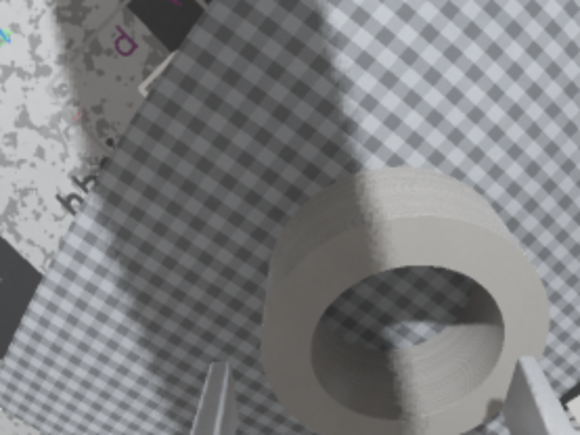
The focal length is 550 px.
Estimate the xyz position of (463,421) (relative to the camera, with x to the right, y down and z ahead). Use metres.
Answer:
(0.075, 0.087, 0.216)

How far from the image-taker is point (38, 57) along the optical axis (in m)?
0.204

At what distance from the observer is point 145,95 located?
21.1cm

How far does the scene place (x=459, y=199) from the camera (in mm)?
195

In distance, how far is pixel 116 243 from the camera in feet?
0.783

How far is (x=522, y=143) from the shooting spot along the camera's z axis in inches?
8.39

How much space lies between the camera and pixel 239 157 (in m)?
0.220

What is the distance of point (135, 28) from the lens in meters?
0.199

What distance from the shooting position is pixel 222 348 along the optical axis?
10.30 inches

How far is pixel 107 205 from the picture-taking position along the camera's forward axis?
0.231m
